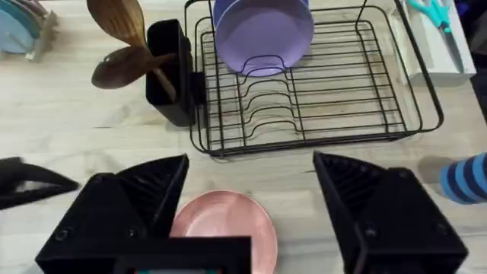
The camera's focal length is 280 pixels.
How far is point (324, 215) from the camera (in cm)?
46.9
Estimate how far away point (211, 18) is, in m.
0.563
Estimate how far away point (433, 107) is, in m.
0.543
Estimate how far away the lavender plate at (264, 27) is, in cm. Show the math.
True size ≈ 17.4 cm
Edges: (215, 38), (312, 38)
Size in the image = 312 − 215 = 97 px
Depth = focal length × true size ÷ size in the image = 280 × 17.4 ÷ 97 = 50.2 cm
